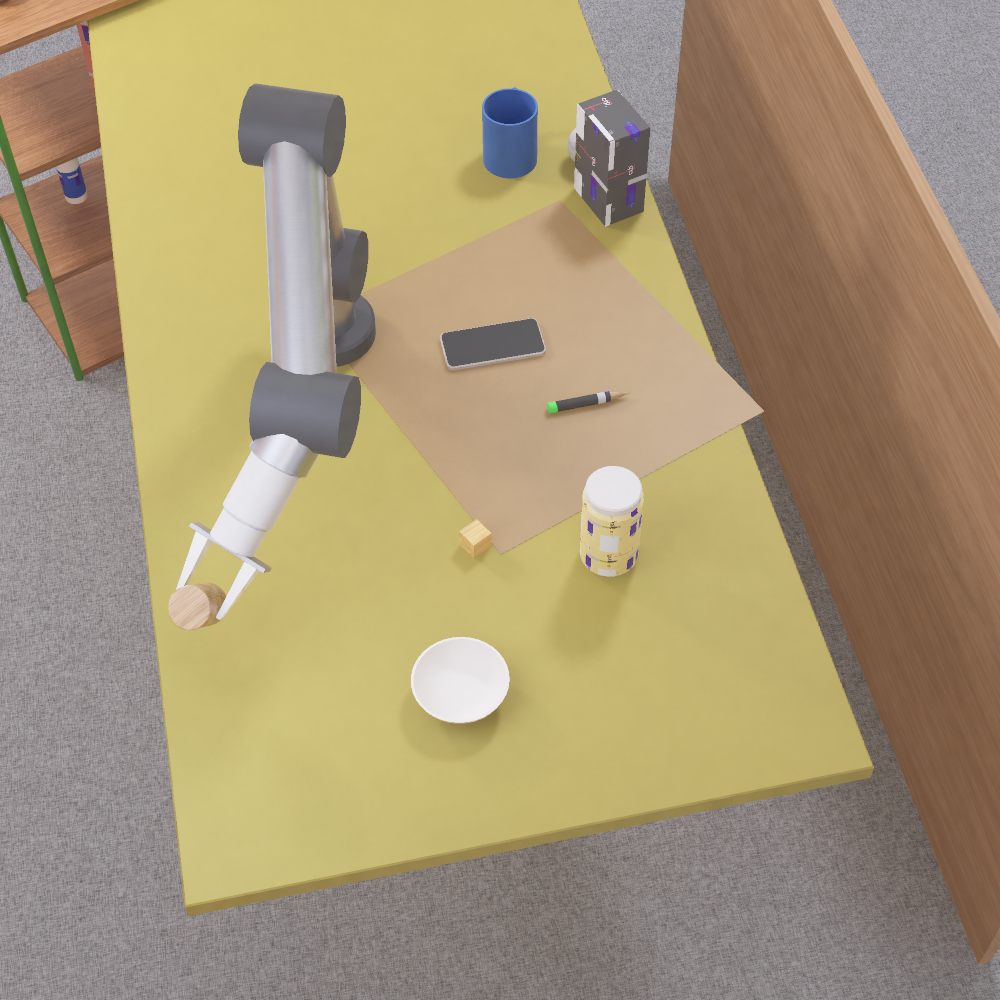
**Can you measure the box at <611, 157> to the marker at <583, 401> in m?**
0.38

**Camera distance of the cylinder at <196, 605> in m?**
1.98

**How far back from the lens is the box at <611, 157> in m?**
2.42

